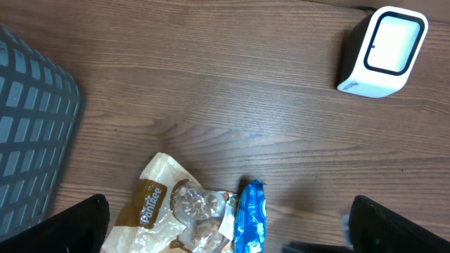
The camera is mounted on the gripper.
- Suppose you drive the end effector forward by 4 inches. Would you still come up short of the grey plastic basket at (43, 102)?
- Yes
- Report fingertip-to-packet at (176, 220) range. Answer in a sentence.
- That's about 11.3 inches.
- How should the jaws travel relative to themselves to get to the blue Oreo pack at (250, 216)? Answer in a sentence.
- The fingertips need to go 1.5 inches to the right, 8.1 inches down and 7.2 inches forward.
- Measure the sideways offset of the grey plastic basket at (43, 102) from the jaws. Tell me briefly.
- Maybe 8.8 inches to the left.
